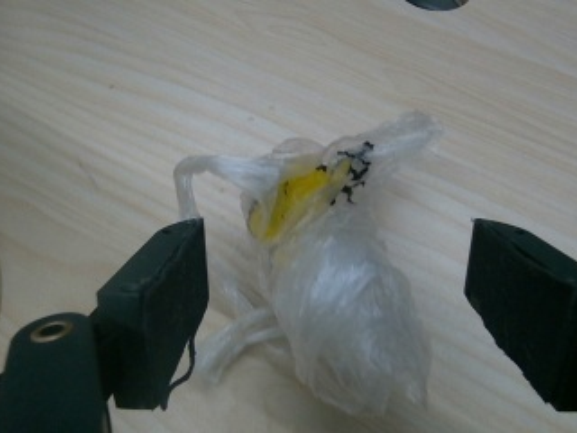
Operator: I'd like the distance from the camera to the crumpled plastic bag located at x=339, y=298.
Options: 539 millimetres | 112 millimetres | 246 millimetres
Robot: 112 millimetres
Operator: What distance is the spot at x=73, y=87 from the camera at?
Options: 426 millimetres | 58 millimetres | 219 millimetres | 113 millimetres
Robot: 219 millimetres
Operator: Does the spot at x=496, y=367 fall at a range of less than 70 millimetres from the camera?
Options: Yes | No
Robot: No
